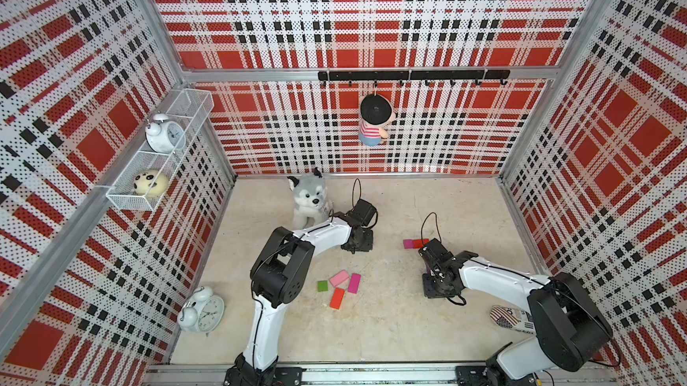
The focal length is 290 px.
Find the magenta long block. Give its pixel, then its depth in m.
(354, 282), 0.934 m
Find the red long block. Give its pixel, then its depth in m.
(338, 294), 0.901 m
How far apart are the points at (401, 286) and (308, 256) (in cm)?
47.7
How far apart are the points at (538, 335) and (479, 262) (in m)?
0.166
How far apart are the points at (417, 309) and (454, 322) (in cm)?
11.0
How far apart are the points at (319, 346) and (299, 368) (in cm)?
7.4
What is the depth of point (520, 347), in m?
0.574
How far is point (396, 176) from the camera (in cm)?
130.9
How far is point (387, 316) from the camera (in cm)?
86.3
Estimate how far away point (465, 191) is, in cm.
119.4
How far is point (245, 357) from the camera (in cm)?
64.4
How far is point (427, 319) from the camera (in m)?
0.863
